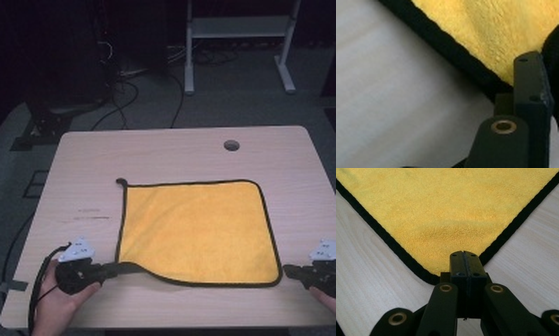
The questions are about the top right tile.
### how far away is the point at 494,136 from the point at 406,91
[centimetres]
Close to 8.1 centimetres.

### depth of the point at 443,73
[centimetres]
Around 14.8 centimetres.

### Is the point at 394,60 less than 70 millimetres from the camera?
No.

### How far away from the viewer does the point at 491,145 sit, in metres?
Looks like 0.066 metres.

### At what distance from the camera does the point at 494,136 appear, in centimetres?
Somewhere near 6.9 centimetres.

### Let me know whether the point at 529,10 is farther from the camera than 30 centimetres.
No.

